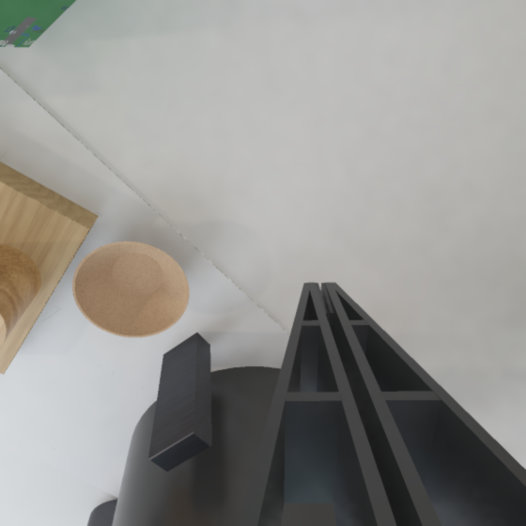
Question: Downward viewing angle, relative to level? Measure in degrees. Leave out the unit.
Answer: 61

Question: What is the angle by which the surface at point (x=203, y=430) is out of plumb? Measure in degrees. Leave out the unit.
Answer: 0

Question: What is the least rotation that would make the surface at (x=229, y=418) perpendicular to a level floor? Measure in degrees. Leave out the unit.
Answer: 1

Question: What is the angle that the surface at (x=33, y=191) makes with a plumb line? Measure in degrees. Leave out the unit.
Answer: 0

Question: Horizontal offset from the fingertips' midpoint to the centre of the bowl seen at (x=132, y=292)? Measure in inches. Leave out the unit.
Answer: 5.4

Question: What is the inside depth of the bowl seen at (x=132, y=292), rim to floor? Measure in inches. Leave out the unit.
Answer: 1.1

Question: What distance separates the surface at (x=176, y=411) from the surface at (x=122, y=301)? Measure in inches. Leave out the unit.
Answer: 4.0

